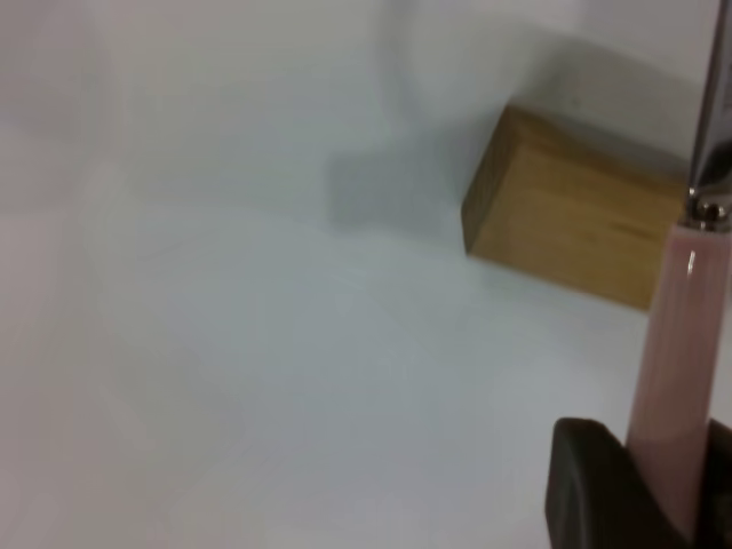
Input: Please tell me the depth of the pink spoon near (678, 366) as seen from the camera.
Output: I'd say 11.7 cm.
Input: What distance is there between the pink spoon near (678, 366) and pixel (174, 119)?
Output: My estimate is 15.1 cm.
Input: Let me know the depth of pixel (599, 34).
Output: Pixel (599, 34) sits about 18.2 cm away.
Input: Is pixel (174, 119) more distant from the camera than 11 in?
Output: no
